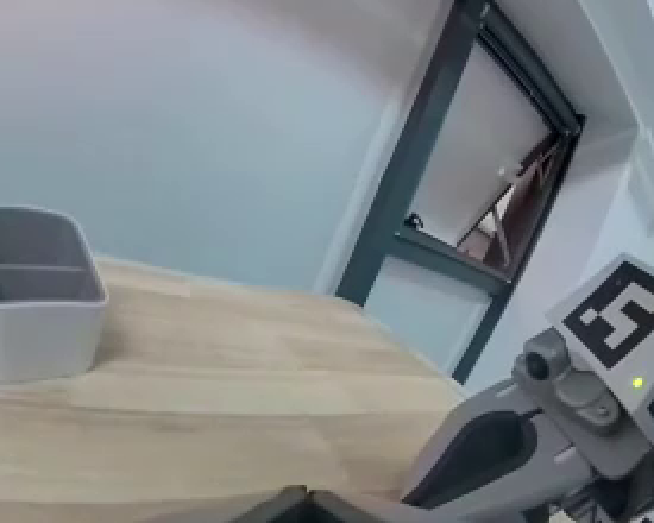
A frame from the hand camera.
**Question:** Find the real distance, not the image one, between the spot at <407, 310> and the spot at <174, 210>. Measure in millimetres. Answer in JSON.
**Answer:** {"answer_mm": 999}

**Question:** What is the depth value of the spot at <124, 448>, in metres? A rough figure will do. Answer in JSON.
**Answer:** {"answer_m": 0.18}

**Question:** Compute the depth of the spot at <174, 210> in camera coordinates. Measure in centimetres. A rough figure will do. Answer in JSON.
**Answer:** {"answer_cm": 87}

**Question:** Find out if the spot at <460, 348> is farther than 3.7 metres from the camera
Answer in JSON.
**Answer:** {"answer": false}

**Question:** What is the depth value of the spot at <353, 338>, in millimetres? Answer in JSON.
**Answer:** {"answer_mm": 542}

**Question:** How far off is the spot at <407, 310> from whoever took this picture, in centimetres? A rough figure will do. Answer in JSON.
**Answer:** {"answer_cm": 147}

